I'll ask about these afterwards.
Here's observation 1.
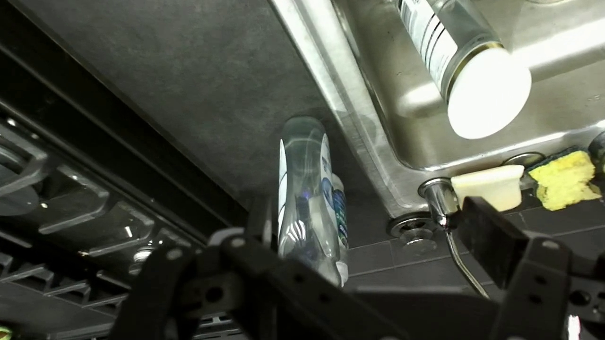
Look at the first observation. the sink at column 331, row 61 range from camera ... 30.4 centimetres
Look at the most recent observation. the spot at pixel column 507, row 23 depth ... 41.9 centimetres
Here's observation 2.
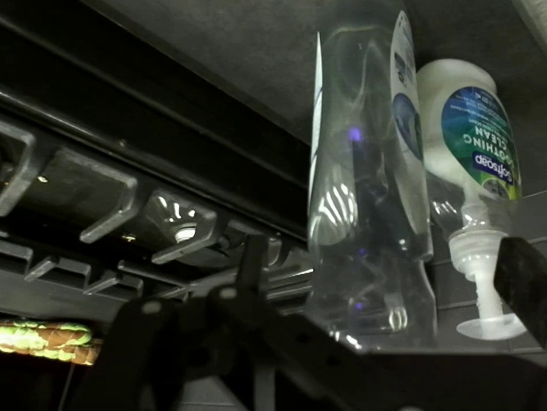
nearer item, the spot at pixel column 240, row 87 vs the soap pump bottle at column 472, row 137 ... the soap pump bottle at column 472, row 137
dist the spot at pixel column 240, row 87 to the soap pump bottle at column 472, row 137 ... 16.4 centimetres
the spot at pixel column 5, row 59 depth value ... 21.9 centimetres
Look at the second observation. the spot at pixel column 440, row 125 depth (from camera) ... 22.9 centimetres
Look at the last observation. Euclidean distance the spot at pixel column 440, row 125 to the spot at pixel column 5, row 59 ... 22.9 centimetres
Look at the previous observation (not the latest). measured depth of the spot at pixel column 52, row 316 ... 55.8 centimetres
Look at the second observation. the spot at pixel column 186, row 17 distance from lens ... 25.7 centimetres
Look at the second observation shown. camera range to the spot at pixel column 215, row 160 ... 28.7 centimetres
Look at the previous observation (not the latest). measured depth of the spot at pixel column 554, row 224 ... 46.9 centimetres
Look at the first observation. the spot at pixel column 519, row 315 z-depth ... 7.6 centimetres
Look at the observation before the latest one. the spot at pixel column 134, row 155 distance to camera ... 34.0 centimetres
